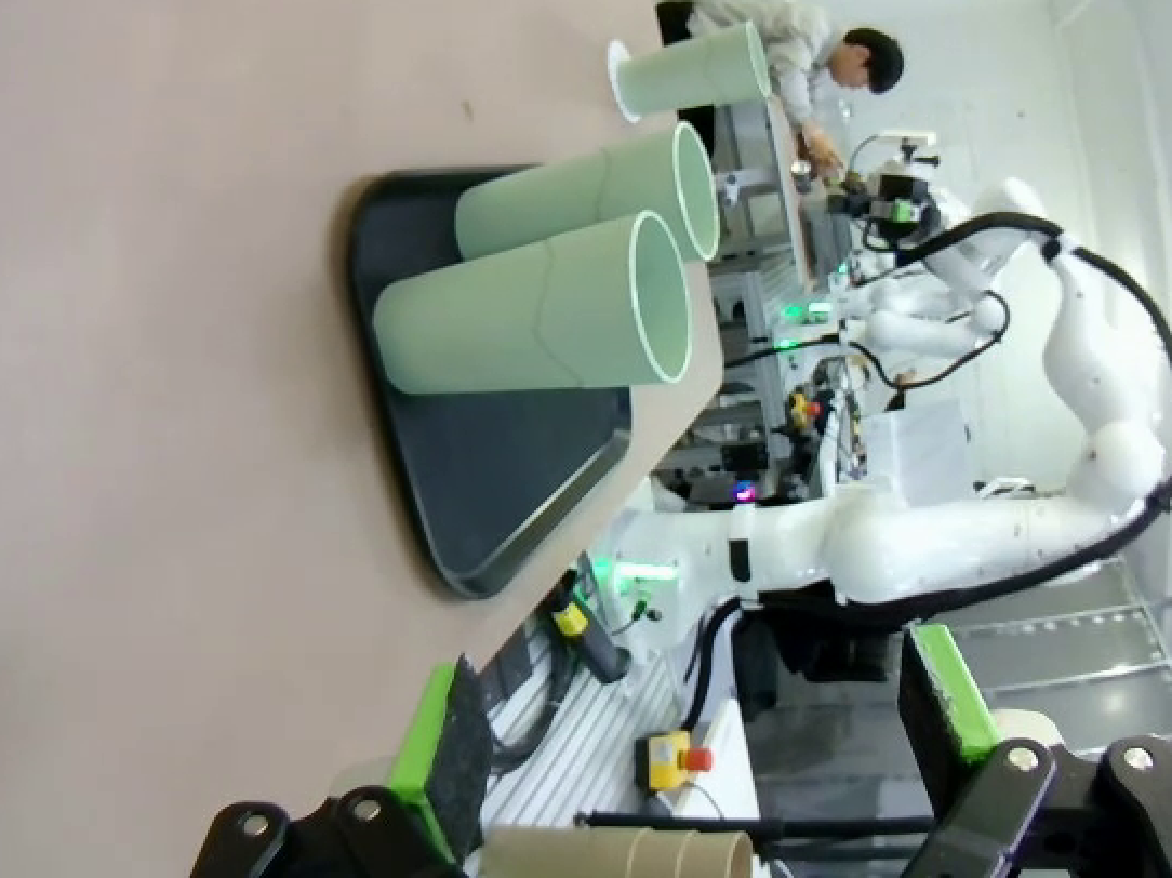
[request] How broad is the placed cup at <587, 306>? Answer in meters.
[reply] 0.071 m
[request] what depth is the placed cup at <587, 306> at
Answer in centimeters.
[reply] 35.7 cm
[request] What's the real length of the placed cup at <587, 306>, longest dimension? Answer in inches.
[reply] 6.7 in
